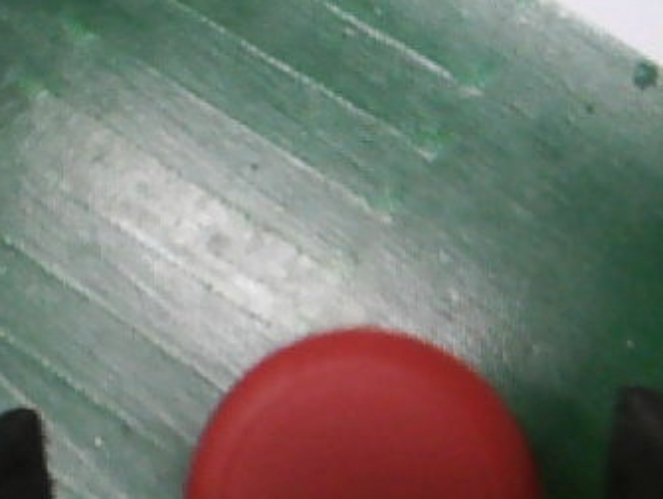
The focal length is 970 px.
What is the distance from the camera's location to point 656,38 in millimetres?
259

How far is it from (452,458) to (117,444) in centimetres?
9.2

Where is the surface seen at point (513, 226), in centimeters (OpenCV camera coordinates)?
(3.4, -0.4, 18.0)

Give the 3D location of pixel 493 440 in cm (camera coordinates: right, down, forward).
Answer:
(1.7, 2.0, 10.6)

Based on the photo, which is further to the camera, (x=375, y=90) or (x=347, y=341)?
(x=375, y=90)

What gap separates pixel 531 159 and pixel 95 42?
0.296 ft

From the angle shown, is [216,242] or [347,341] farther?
[216,242]

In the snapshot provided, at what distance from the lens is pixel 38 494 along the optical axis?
0.389 feet

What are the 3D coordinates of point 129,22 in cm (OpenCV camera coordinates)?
(-4.1, -4.6, 19.7)

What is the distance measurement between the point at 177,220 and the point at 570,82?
0.08 m

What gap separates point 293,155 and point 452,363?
8.3cm

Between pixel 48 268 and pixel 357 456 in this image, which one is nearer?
pixel 357 456

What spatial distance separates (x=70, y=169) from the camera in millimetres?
191

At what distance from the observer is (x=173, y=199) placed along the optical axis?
18.8 cm

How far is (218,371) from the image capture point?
181 millimetres

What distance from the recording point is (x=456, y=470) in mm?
105

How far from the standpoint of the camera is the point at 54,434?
7.16 inches

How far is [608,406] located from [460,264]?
36mm

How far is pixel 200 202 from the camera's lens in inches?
7.36

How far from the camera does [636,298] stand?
0.17 meters
